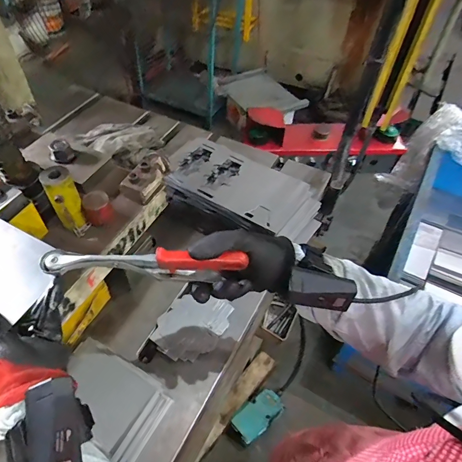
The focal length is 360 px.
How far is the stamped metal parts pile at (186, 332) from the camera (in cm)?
56.5
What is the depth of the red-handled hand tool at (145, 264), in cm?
38.1
